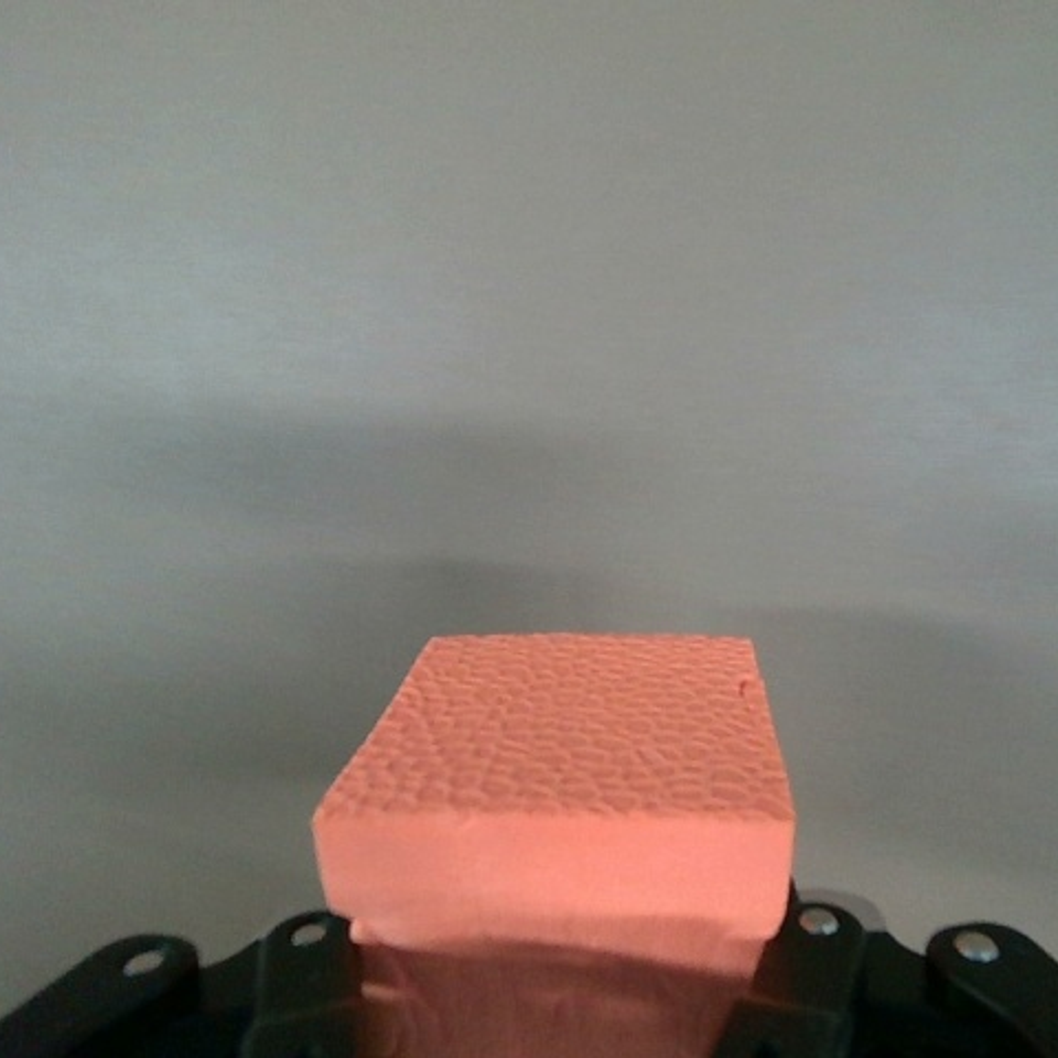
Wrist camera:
What's the actual width across the orange block? -> 63 millimetres.
